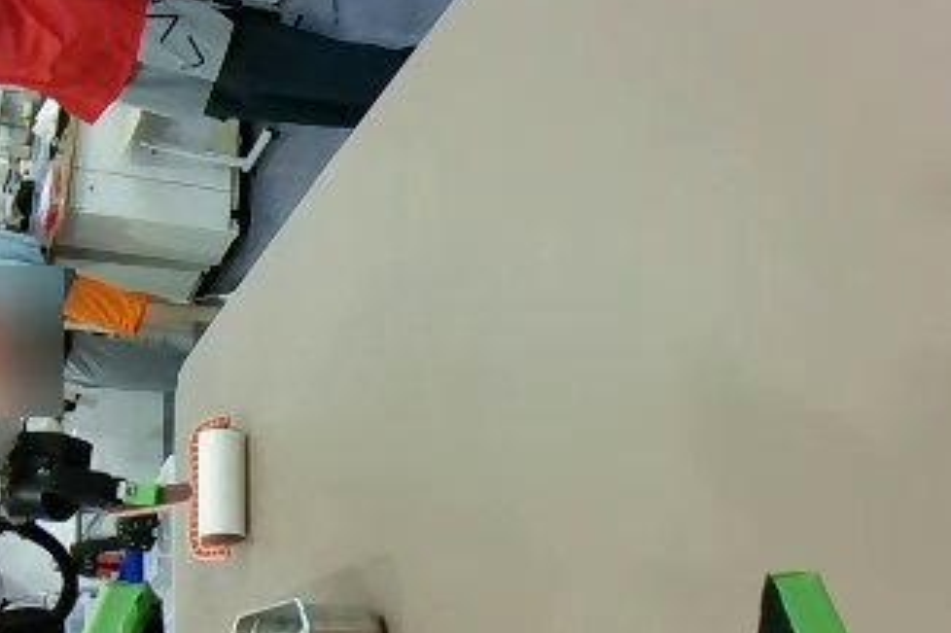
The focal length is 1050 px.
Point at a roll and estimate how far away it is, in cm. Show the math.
Position in the image: (223, 444)
Edges: (221, 430), (221, 544)
Size in pixels = 544 - 430 = 114 px
Actual size ≈ 10.6 cm
Depth = focal length · actual size / size in pixels = 1050 · 10.6 / 114 = 97.6 cm
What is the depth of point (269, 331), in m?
0.940
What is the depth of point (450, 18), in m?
0.646
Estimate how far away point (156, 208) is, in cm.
448.5
